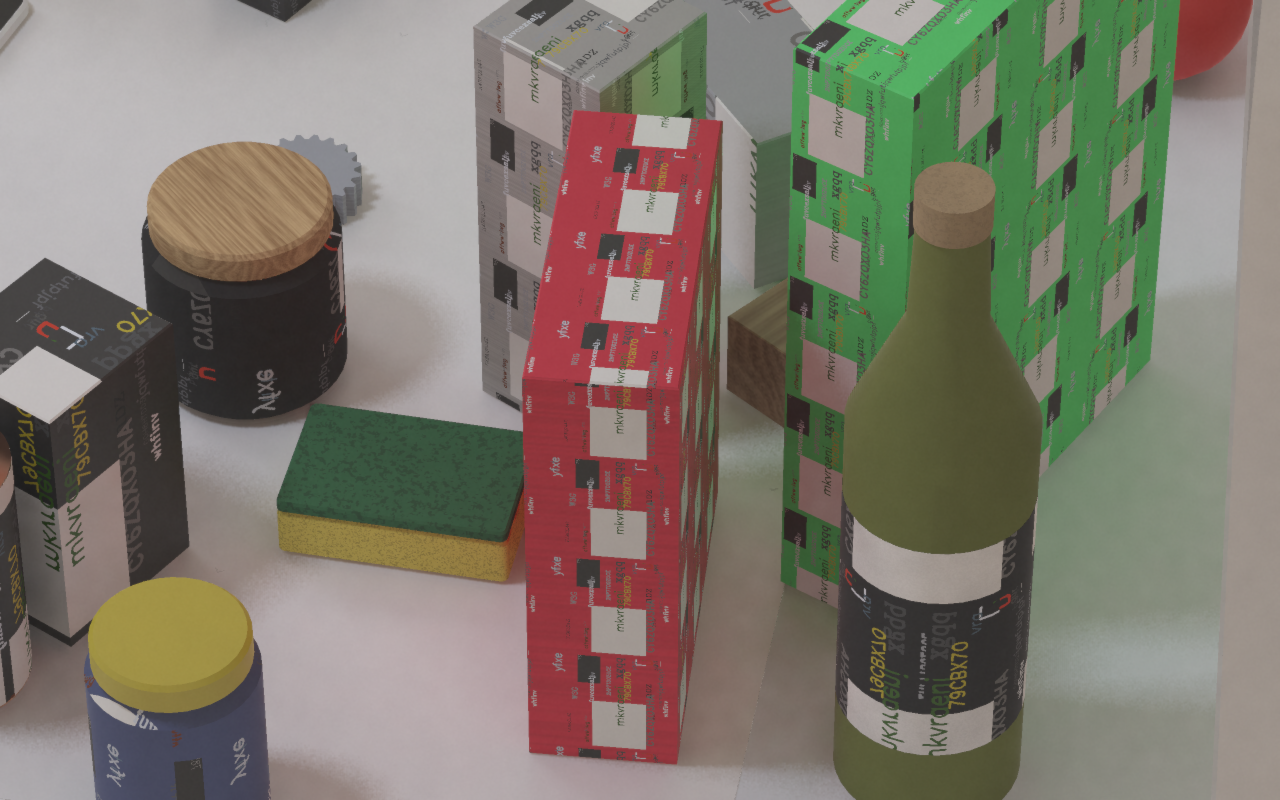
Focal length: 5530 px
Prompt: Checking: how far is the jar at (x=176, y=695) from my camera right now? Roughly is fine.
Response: 7 ft

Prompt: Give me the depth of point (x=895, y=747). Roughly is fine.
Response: 7 ft

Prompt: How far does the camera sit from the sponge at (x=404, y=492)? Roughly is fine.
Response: 8 ft

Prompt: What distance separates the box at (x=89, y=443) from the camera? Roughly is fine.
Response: 7 ft

